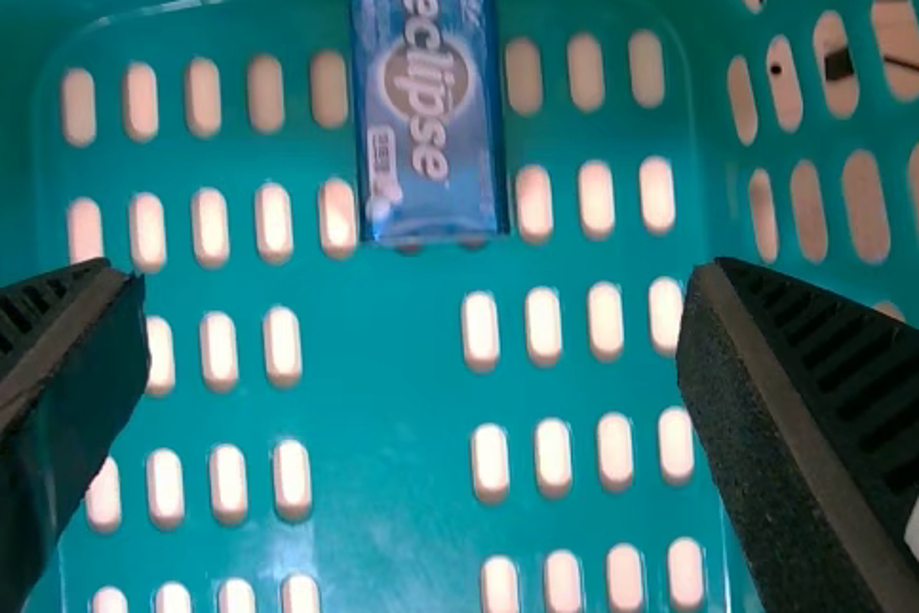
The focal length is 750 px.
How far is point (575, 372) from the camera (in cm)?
21.4
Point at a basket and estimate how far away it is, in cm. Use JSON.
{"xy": [394, 469], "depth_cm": 21.1}
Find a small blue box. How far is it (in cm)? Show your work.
Pixel: (423, 79)
Edges: (354, 98), (499, 90)
Size in the image = √((499 - 354)² + (98 - 90)²) = 145 px
Real size ≈ 3.7 cm
Distance = focal length × real size / size in the image = 750 × 3.7 / 145 = 19.1 cm
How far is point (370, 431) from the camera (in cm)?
21.1
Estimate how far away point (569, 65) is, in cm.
21.6
